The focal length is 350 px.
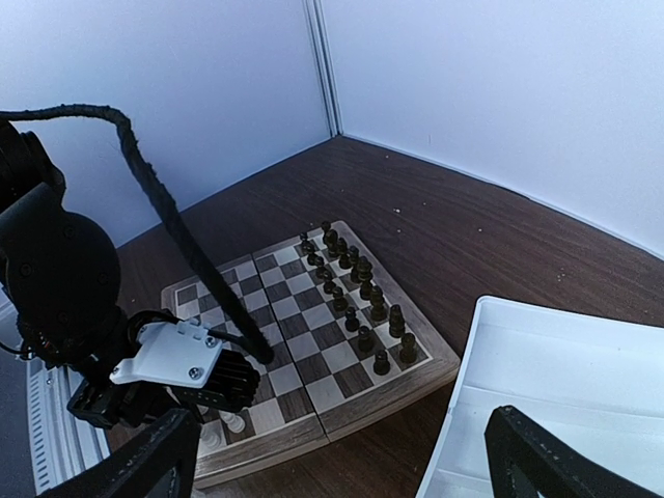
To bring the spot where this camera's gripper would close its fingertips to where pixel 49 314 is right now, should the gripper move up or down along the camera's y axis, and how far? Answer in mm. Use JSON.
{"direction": "up", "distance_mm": 25}

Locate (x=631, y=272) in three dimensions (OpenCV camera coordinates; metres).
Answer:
(0.409, 0.036, 0.370)

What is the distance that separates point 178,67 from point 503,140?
0.649 meters

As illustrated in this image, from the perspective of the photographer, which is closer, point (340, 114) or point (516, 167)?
point (516, 167)

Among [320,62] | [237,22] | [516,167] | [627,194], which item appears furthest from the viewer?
[320,62]

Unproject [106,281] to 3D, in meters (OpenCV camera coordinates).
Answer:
(-0.108, 0.017, 0.140)

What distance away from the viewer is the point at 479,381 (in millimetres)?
309

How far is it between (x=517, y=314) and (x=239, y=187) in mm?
597

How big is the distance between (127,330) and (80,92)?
57.8 cm

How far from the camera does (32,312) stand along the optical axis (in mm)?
109

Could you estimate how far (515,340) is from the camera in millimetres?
335

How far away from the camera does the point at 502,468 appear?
0.261 ft

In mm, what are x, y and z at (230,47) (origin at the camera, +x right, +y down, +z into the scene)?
(-232, -435, 662)

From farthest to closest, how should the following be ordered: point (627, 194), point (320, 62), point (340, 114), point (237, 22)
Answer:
point (340, 114), point (320, 62), point (237, 22), point (627, 194)

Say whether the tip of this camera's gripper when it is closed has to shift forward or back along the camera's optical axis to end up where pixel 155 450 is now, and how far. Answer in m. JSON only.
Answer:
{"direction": "back", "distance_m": 0.024}

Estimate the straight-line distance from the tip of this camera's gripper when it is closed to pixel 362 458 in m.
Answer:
0.227

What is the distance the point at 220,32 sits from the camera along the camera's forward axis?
0.633 meters

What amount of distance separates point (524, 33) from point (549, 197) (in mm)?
277

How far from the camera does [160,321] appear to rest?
0.220 m

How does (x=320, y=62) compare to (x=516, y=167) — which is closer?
(x=516, y=167)

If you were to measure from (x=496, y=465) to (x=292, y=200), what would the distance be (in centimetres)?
59.7

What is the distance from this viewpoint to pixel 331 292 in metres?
0.408

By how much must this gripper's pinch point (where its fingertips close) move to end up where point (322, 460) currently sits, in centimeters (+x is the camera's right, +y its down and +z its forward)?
(-1.5, 13.8, 18.5)

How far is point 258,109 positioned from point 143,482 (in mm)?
816

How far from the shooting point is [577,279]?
385mm

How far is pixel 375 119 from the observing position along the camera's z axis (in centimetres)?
79.6

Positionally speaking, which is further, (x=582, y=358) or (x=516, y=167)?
(x=516, y=167)
